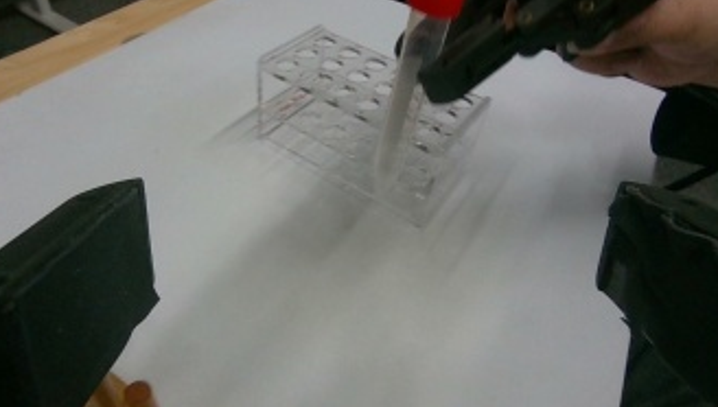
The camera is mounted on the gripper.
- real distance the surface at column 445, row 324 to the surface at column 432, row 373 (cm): 3.3
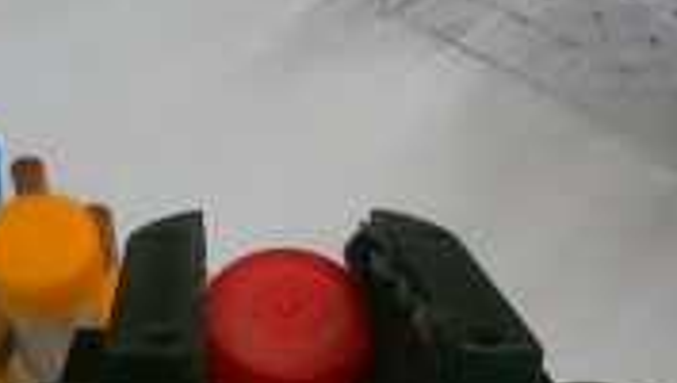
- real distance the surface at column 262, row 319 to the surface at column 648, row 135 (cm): 29.7
